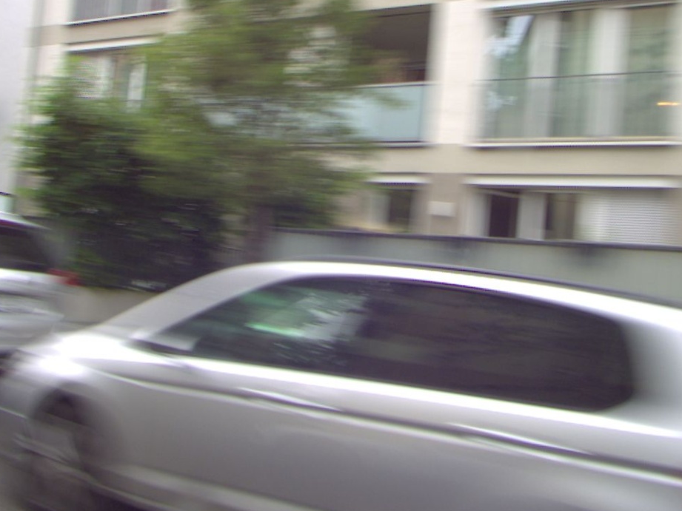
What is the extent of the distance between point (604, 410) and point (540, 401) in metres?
0.25

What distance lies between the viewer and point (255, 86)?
8015mm

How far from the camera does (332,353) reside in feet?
11.3

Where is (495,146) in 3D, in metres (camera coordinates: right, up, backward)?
(2.47, 1.67, -11.72)

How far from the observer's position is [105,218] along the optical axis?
1054 cm

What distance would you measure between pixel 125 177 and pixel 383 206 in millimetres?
4392

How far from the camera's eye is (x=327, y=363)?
340cm

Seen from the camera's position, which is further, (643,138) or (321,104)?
(643,138)

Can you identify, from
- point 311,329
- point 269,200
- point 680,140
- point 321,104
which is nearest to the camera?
point 311,329

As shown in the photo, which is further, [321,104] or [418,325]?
[321,104]

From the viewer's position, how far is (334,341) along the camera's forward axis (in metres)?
3.47

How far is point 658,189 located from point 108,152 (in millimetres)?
7884

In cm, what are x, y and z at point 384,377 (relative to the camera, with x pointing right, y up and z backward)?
(20, -54, -334)

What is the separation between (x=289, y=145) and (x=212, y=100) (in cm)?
166

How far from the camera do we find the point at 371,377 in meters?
3.31

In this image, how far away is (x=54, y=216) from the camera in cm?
1017

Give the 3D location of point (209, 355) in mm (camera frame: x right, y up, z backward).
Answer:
(-688, -507, -3827)

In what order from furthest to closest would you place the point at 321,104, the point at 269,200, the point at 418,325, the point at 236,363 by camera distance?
1. the point at 269,200
2. the point at 321,104
3. the point at 236,363
4. the point at 418,325

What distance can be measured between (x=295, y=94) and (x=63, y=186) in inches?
149

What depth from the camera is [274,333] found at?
5.06 m

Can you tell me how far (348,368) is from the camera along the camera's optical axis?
3408mm

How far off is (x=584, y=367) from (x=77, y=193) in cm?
865

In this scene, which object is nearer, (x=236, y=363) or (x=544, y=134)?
(x=236, y=363)
